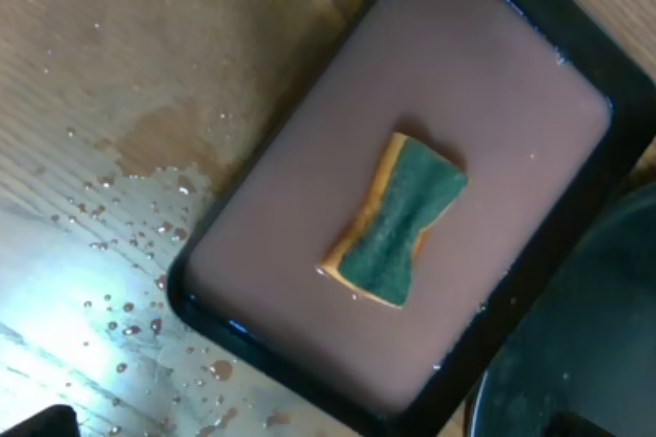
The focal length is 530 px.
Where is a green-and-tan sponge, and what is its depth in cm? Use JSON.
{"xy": [417, 182], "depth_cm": 30.8}
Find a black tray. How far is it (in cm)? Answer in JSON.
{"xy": [403, 432], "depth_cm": 35.2}
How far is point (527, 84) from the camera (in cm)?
33.5
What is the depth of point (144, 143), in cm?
29.9
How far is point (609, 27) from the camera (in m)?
0.343
